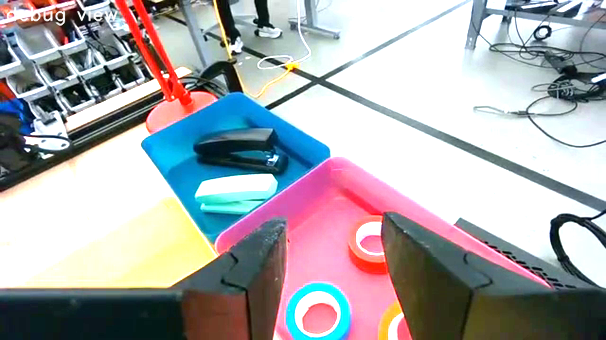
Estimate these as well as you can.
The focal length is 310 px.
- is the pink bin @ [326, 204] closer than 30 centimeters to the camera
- No
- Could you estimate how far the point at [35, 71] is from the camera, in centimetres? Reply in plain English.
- It's 171.0 centimeters away.
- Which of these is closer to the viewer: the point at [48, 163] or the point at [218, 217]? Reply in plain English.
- Going with the point at [218, 217].
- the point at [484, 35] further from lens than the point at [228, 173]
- Yes
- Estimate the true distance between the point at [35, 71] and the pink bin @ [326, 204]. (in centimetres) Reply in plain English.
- Looks like 210.9 centimeters.
